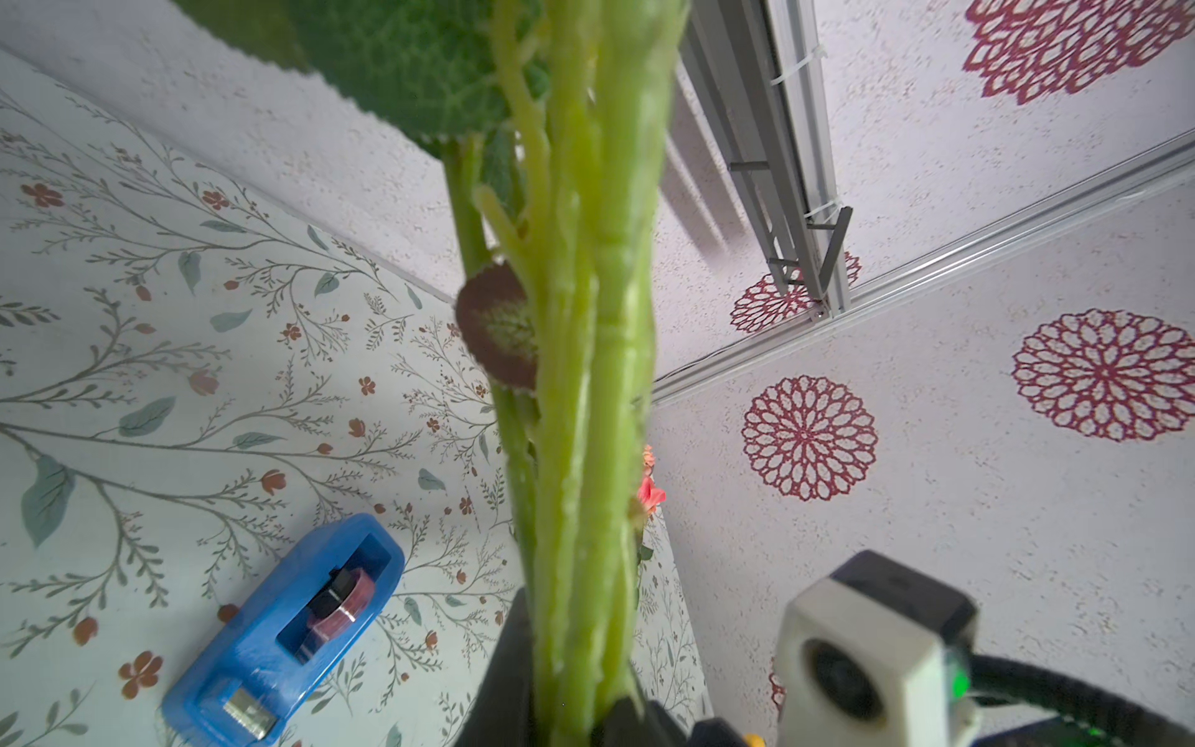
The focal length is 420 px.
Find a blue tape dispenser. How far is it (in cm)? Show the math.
Pixel: (296, 626)
Edges: (246, 600), (329, 671)
Apparent size = √((329 - 246)² + (671 - 600)²) = 109 px
True size ≈ 5.9 cm
Depth = focal length · true size / apparent size = 420 · 5.9 / 109 = 22.7 cm
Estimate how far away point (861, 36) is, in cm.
36.3
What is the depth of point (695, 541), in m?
0.787
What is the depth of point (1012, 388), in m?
0.600
